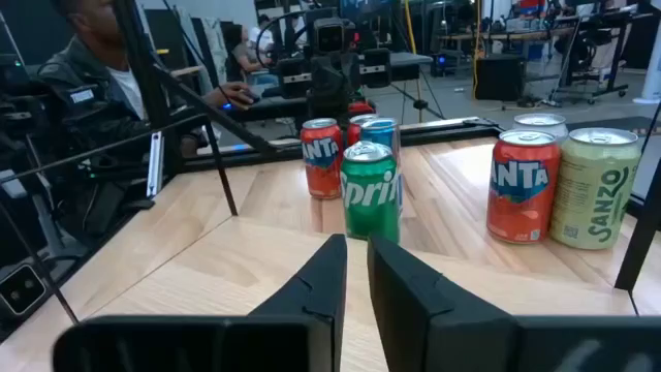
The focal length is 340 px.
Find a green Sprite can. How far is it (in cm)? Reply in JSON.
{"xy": [371, 191], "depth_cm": 34.4}
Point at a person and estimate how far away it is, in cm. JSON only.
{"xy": [98, 62], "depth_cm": 78.5}
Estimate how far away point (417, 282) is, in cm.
7.1
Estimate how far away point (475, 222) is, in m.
0.437
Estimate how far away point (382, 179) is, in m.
0.340
